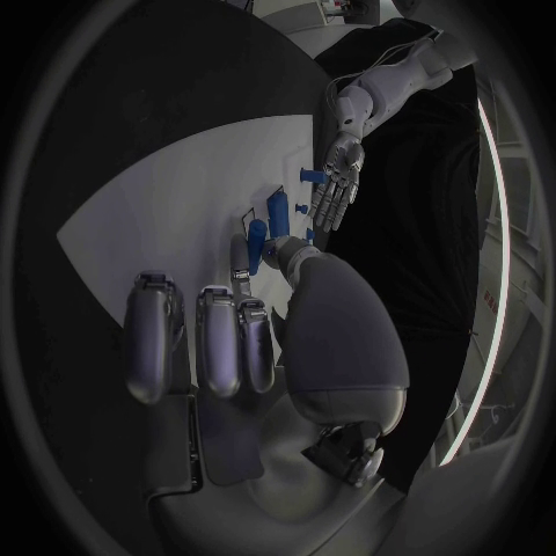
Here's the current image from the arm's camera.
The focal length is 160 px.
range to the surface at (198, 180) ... 10.9 centimetres
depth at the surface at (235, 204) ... 15.2 centimetres
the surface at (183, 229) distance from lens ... 10.9 centimetres
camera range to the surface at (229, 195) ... 14.2 centimetres
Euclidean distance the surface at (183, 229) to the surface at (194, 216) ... 1.3 centimetres
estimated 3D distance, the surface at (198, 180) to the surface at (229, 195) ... 3.8 centimetres
